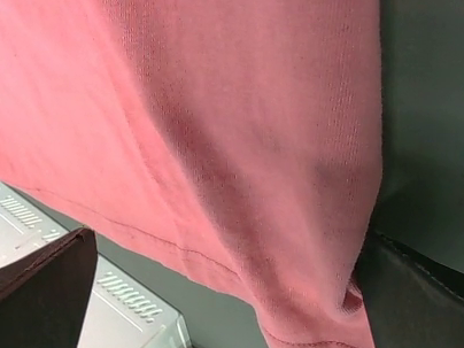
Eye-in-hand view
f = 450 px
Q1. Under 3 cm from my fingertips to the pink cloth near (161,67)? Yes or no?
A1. No

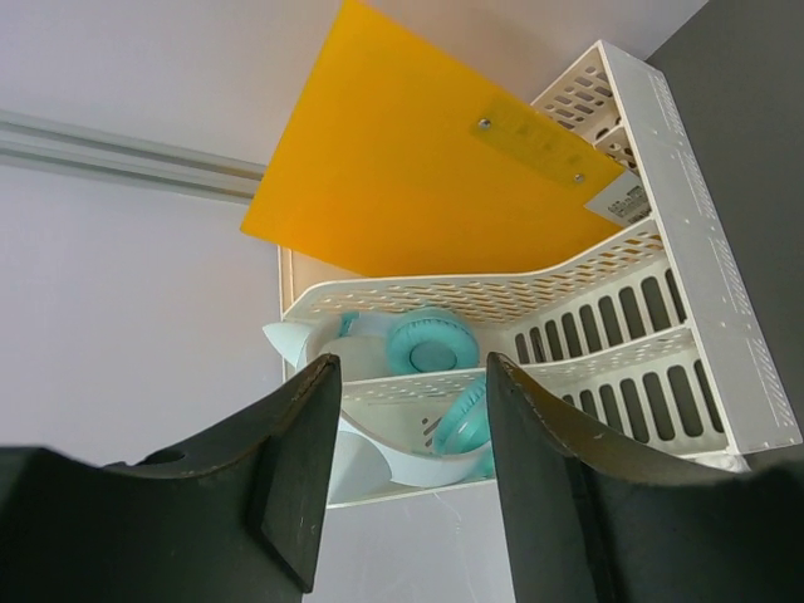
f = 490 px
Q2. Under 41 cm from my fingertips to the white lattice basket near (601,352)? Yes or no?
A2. Yes

